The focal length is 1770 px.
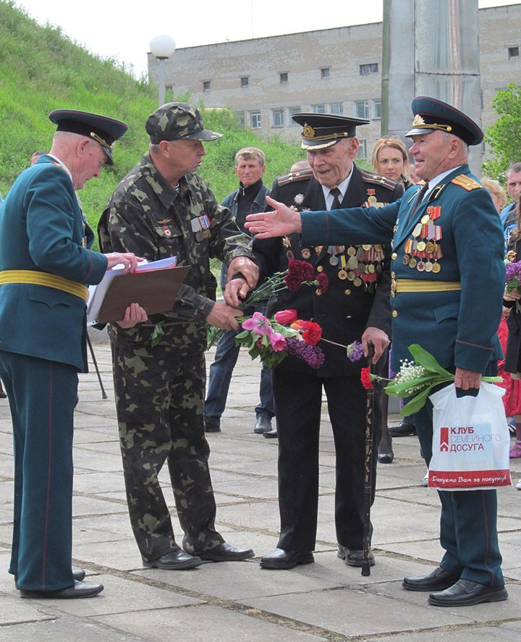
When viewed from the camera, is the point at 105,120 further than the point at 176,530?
No

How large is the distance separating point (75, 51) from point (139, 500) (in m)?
58.5

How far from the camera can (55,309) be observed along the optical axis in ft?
23.9

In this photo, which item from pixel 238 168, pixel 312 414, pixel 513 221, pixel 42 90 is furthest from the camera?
pixel 42 90

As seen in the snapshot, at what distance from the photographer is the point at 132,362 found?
26.9 ft

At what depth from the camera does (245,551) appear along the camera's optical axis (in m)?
8.45

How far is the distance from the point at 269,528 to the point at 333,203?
6.29 feet

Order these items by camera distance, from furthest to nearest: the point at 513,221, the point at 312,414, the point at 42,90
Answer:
the point at 42,90, the point at 513,221, the point at 312,414

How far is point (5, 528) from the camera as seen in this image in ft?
30.6

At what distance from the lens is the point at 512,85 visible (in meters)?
53.4

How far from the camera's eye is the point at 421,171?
7.65 meters

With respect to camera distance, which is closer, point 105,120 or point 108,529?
point 105,120

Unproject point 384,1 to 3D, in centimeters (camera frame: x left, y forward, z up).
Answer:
(-113, 1613, 292)

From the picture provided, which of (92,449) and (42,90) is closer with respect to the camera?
(92,449)

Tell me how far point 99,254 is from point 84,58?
59301 mm

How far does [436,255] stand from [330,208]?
3.86 feet

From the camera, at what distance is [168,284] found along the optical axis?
776cm

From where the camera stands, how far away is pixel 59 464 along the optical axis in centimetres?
738

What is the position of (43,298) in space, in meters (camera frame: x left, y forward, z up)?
(0.89, 7.26, 0.09)

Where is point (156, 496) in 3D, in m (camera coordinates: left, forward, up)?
(0.49, 8.28, -0.82)

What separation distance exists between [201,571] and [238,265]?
4.73 ft

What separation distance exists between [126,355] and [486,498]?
187cm

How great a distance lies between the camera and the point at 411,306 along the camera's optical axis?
296 inches
